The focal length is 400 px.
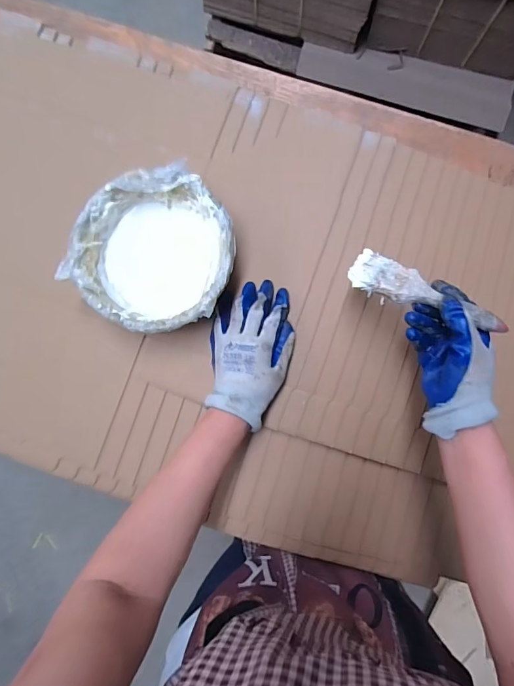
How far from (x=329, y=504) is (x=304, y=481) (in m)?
0.047

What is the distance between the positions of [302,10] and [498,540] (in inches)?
57.48

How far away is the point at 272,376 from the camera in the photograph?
1.584ft

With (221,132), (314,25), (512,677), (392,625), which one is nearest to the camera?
(512,677)

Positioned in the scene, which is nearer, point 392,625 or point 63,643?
point 63,643

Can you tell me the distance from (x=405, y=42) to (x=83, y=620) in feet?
5.223

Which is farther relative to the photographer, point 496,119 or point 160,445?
point 496,119

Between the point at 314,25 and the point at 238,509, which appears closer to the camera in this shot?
the point at 238,509

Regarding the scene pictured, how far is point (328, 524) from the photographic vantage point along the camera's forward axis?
0.547 metres

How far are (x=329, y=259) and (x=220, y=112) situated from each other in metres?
0.265

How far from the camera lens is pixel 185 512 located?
0.417m

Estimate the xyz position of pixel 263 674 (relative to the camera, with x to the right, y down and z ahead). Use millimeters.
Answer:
(5, 201, 248)

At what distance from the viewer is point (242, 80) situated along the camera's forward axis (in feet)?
1.948

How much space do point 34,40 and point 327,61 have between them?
990 millimetres

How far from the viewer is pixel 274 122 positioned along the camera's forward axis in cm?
55.7

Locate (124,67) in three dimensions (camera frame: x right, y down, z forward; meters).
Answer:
(-0.190, -0.402, 0.584)

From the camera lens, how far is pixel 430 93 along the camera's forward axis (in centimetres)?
125.7

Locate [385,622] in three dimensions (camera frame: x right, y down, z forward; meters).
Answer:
(0.163, 0.347, 0.494)

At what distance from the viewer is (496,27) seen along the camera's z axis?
3.536 feet

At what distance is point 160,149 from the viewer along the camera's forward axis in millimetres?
569

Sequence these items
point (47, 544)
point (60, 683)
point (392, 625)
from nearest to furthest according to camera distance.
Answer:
1. point (60, 683)
2. point (392, 625)
3. point (47, 544)

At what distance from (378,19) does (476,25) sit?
0.288 metres

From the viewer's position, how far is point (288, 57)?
1.280 m
